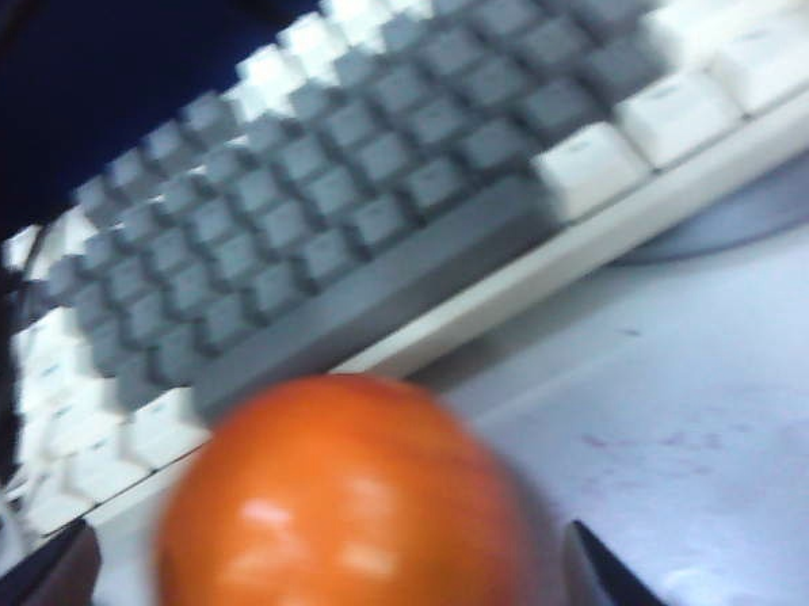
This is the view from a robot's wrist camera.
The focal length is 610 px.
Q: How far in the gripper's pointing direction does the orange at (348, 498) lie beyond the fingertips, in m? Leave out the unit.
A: 0.010
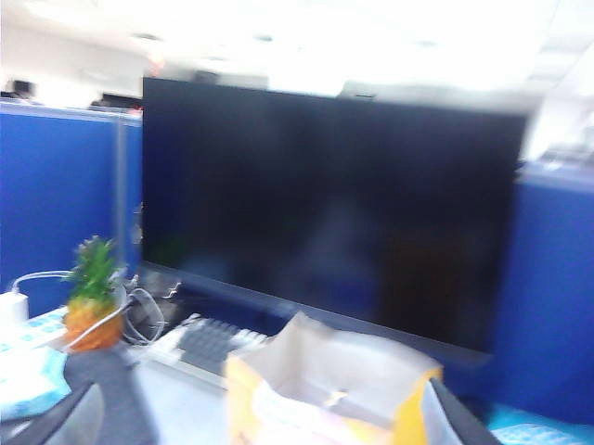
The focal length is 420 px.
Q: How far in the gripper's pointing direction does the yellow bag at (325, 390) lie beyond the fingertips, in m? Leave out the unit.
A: 0.204
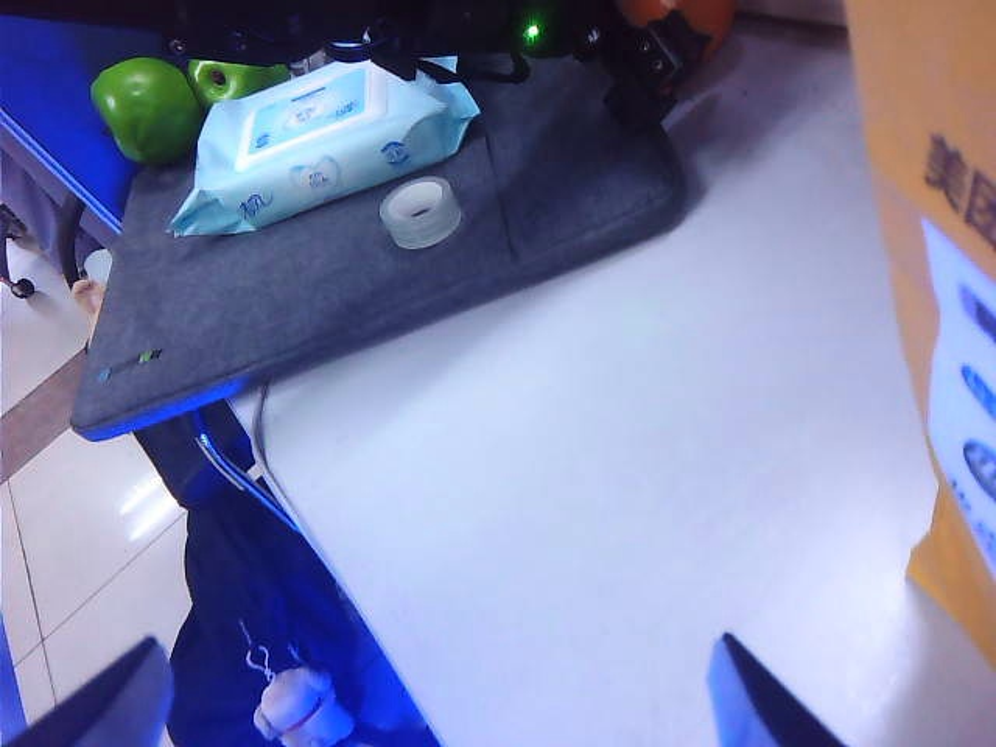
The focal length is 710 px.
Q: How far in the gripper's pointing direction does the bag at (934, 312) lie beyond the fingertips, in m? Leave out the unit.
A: 0.041
